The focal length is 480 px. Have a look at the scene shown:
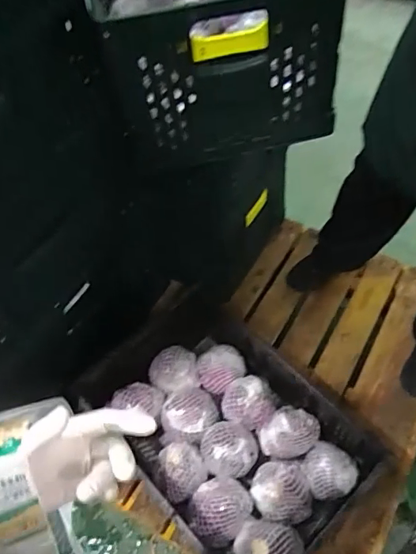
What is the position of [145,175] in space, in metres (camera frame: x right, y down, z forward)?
(-0.127, -0.209, 0.979)

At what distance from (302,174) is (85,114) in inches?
50.26

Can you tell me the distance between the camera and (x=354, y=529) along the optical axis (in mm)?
1048

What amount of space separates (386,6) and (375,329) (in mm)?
1914

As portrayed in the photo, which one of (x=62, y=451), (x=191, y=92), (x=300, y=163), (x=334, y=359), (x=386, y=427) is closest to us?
(x=62, y=451)

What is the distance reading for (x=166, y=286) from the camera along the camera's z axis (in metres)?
1.225

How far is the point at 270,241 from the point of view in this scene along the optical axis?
1447mm

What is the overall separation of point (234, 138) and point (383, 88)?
28.0cm

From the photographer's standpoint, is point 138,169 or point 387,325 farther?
point 387,325

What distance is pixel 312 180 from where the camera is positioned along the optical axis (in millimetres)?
1970

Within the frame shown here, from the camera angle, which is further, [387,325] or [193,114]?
[387,325]

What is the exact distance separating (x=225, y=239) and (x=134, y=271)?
240 millimetres

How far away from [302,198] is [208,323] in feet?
3.097

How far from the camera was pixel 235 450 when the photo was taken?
1059 millimetres

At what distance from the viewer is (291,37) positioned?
78.8 centimetres

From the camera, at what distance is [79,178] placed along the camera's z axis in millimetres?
988

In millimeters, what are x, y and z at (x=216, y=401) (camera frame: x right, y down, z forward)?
(23, 310, 1184)

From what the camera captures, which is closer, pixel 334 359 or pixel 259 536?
pixel 259 536

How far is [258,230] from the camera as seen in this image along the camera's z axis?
1291mm

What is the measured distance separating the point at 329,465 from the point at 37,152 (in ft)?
2.917

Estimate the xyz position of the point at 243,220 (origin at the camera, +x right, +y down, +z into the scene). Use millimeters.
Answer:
(91, -145, 1204)

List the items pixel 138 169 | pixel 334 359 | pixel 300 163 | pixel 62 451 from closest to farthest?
pixel 62 451 → pixel 138 169 → pixel 334 359 → pixel 300 163

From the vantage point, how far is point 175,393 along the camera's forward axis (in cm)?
114.7
